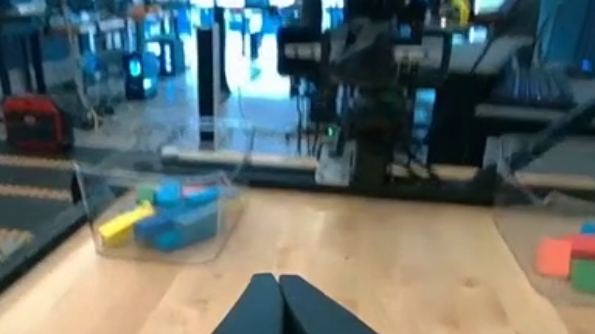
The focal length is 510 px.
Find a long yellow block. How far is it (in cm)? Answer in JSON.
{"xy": [117, 229], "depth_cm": 57.2}
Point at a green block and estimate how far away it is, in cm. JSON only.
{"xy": [589, 271], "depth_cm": 48.8}
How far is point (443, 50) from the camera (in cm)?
49.9
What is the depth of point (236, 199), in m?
0.66
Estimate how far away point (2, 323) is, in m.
0.46
